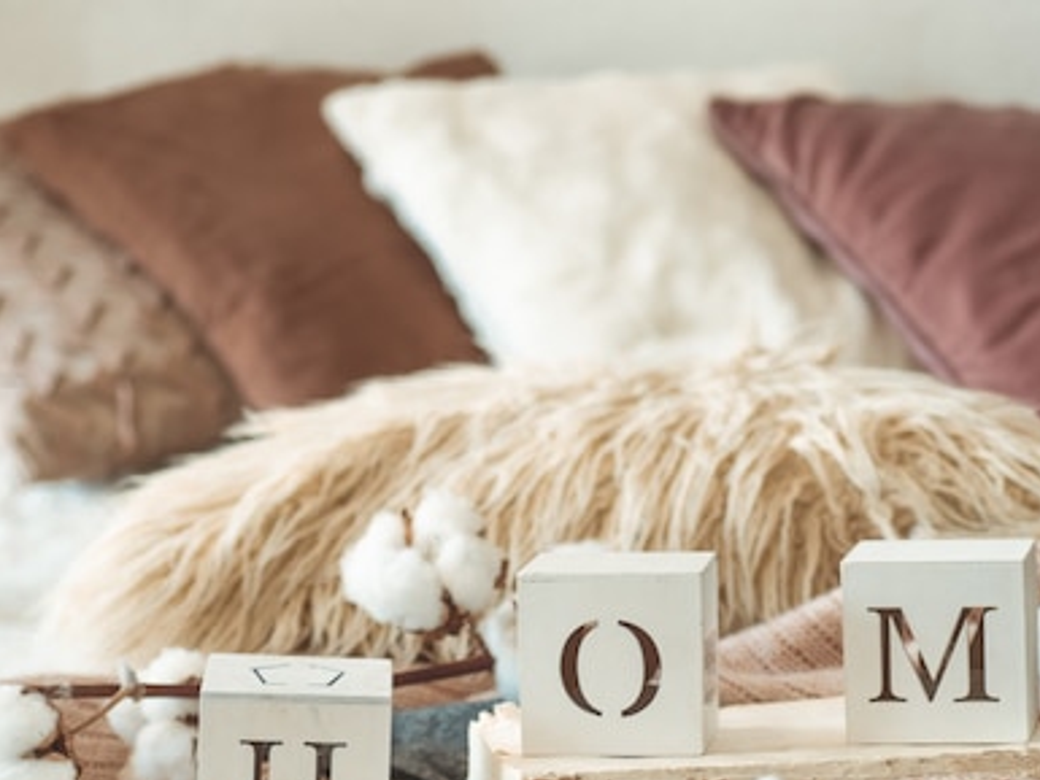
Operator: Please tell me the depth of the white fluffy pillow at [603, 214] as seen from the camera. Report lengths in cm. Leave out the unit.
Robot: 204
